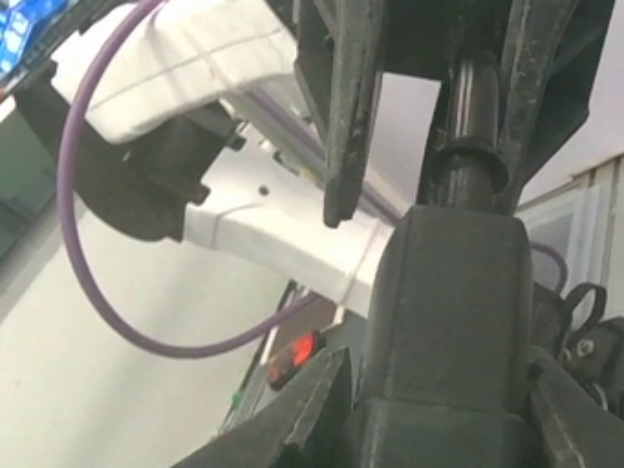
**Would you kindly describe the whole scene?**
Dark mechanical parts, which look like part of a gripper, fill much of the right side of the view. Behind them are white and black machine parts that resemble a robot arm, with a purple cable looping out to the left. Pale surfaces and a small red and black object can also be seen in the background.

**Please report the distance between the lens and the spot at (381, 390). Reply in plain English.**
Estimated at 0.095 m.

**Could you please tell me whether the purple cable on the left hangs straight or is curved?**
Curved in a loop

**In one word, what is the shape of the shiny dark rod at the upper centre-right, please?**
Cylindrical

